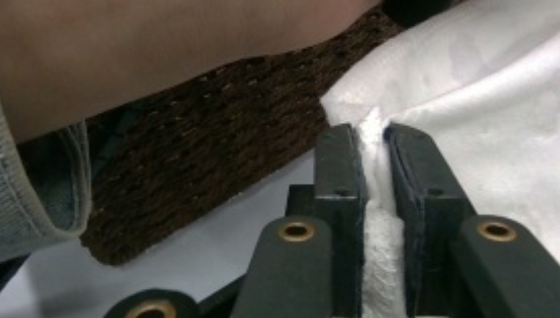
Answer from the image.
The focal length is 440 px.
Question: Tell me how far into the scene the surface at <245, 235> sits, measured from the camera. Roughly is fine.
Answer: 24 centimeters

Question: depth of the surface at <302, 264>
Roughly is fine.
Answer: 6 centimeters

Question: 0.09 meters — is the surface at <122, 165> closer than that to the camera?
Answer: no

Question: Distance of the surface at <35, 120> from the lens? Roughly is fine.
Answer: 10 centimeters

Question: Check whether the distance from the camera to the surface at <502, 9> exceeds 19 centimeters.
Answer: no

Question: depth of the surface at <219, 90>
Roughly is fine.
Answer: 21 centimeters

